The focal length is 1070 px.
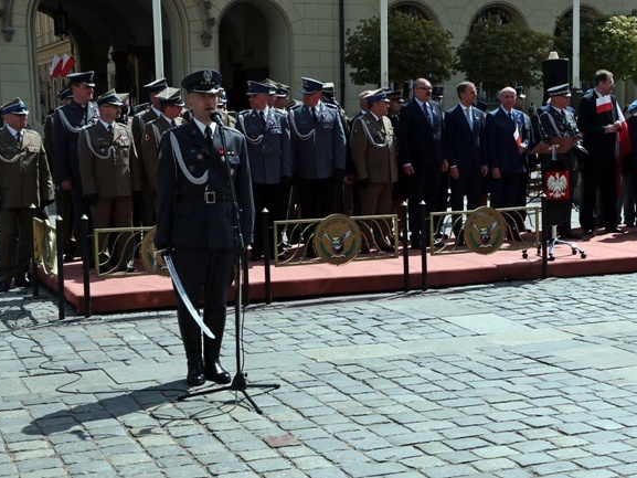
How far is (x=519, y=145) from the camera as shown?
14097 mm

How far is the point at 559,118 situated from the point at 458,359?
22.0 ft

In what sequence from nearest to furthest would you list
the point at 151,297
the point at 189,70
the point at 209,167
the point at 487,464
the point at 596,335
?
1. the point at 487,464
2. the point at 209,167
3. the point at 596,335
4. the point at 151,297
5. the point at 189,70

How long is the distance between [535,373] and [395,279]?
391 cm

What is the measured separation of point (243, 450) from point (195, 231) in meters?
1.94

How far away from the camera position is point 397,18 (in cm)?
3020

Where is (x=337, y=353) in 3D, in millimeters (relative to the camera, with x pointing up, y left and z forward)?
(-914, -149, 8499)

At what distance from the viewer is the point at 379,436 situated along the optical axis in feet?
20.6

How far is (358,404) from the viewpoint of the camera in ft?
22.9

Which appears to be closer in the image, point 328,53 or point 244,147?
point 244,147

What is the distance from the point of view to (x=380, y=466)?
226 inches

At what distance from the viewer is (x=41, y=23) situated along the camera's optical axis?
5896 centimetres

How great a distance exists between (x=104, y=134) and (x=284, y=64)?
21.3 metres

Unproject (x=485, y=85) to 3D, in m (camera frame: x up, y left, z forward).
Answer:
(4.65, -5.05, 32.31)

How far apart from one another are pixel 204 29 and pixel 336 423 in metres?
25.7

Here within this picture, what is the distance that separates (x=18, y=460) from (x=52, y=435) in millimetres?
481

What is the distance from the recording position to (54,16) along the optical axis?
29.6 meters

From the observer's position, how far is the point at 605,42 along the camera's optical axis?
32.9m

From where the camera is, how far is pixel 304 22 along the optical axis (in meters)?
32.4

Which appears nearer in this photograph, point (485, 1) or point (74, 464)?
point (74, 464)

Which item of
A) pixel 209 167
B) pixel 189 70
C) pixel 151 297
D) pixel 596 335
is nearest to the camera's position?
pixel 209 167

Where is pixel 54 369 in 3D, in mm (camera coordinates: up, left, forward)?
(-993, 2011, 8156)

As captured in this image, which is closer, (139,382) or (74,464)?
(74,464)
